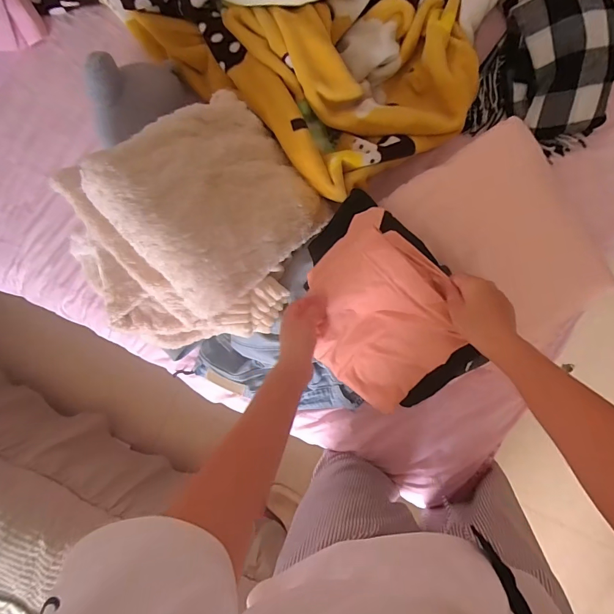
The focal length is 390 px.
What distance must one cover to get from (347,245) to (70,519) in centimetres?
99.5

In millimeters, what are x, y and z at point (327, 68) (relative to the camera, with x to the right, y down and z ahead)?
(33, -383, 618)

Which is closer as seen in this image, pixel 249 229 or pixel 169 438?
pixel 249 229

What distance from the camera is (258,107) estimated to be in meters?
0.65

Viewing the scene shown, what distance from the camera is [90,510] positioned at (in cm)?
98.6

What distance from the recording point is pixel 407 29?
0.69 metres

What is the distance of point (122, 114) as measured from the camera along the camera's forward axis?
63.7 cm

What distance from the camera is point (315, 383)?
76.7cm

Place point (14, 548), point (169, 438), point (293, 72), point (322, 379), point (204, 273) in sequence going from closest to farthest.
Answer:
1. point (204, 273)
2. point (293, 72)
3. point (322, 379)
4. point (14, 548)
5. point (169, 438)

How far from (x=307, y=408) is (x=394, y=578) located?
1.434 feet

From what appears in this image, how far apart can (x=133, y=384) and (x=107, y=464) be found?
14.85 inches

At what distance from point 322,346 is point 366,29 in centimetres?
54.2

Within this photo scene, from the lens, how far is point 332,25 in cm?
63.7

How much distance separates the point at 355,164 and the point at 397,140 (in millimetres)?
97

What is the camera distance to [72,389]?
1.38 metres

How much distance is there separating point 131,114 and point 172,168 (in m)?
0.21

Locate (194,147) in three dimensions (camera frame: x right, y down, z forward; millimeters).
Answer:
(-162, -229, 554)

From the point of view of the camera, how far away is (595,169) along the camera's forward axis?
0.73 meters

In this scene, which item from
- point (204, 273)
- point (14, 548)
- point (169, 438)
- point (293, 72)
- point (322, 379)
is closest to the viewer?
point (204, 273)

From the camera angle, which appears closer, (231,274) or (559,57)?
(231,274)

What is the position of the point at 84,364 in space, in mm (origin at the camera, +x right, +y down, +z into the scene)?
(-862, 221, 1491)

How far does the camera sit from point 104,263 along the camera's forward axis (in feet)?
1.98

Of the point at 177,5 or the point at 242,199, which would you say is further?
the point at 177,5
